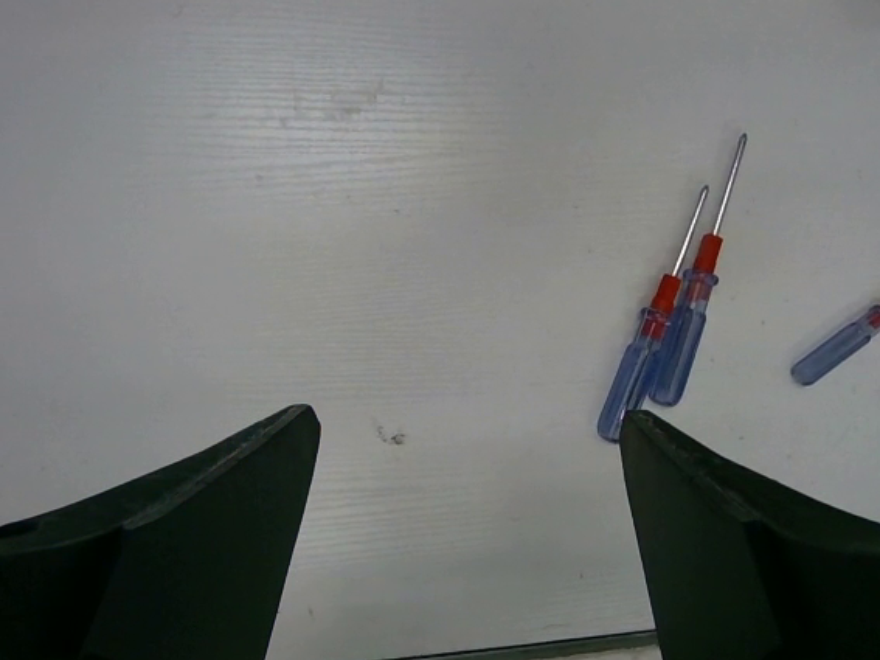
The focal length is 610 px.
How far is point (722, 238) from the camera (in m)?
0.36
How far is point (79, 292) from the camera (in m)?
0.33
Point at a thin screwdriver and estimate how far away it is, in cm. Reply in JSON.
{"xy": [857, 334], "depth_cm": 36.8}
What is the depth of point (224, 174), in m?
0.33
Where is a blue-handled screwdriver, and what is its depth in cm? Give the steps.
Position in the image: (677, 353)
Edges: (660, 402), (744, 134)
Size in the image = √((744 − 660)² + (402 − 134)²) = 281 px
Physical size ≈ 16.4 cm
Distance = focal length × physical size / size in the image = 610 × 16.4 / 281 = 35.6 cm
